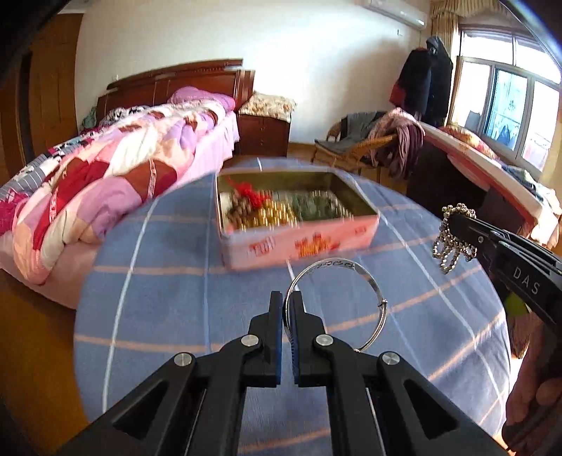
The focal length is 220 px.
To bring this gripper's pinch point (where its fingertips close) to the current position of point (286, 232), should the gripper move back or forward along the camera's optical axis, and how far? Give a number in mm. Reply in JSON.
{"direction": "forward", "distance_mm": 89}

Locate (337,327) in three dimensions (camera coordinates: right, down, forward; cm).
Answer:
(5.0, 7.9, 18.5)

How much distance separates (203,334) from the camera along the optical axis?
0.165 metres

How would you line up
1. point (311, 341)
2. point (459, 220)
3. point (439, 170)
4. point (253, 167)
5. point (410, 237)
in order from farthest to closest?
point (439, 170), point (253, 167), point (410, 237), point (459, 220), point (311, 341)

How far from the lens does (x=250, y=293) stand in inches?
8.12

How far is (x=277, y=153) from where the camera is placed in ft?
6.789

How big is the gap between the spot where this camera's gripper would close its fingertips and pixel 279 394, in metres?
0.081

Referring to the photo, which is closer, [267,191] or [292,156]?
[267,191]

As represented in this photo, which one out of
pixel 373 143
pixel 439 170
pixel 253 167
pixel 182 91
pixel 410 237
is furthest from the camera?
pixel 182 91

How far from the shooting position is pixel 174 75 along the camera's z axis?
5.102 ft

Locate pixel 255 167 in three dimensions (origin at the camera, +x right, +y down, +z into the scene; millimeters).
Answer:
(-53, -142, 393)

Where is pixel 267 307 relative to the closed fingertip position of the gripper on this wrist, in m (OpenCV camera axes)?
(-0.015, 0.027, 0.065)

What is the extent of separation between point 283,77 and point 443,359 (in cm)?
252.8

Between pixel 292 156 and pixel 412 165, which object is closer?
pixel 412 165

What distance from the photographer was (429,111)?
4.683ft

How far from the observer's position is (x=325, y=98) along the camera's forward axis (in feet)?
6.561

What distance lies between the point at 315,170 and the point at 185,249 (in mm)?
239

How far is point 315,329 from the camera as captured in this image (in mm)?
87

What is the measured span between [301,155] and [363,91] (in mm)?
1123

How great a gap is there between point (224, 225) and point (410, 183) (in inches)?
67.33

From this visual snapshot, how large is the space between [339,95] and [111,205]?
8.070 feet

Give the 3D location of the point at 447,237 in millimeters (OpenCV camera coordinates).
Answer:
(139, -4, 145)

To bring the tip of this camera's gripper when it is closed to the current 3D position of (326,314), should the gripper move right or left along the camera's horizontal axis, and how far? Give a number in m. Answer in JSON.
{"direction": "right", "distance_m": 0.041}

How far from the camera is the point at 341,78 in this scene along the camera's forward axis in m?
1.831

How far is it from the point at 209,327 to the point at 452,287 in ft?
0.987

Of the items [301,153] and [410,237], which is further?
[301,153]

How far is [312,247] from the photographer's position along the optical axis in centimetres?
24.4
